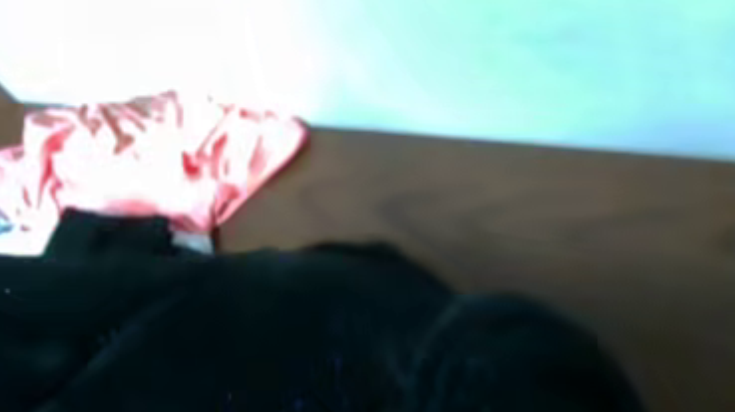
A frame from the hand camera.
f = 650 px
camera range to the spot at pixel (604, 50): 20.9 in
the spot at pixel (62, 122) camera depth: 33.0 in
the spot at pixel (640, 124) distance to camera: 22.8 in
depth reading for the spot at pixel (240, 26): 28.3 in
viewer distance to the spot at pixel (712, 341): 18.8 in
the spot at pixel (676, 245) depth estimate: 21.2 in
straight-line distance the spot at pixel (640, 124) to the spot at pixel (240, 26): 16.9 in
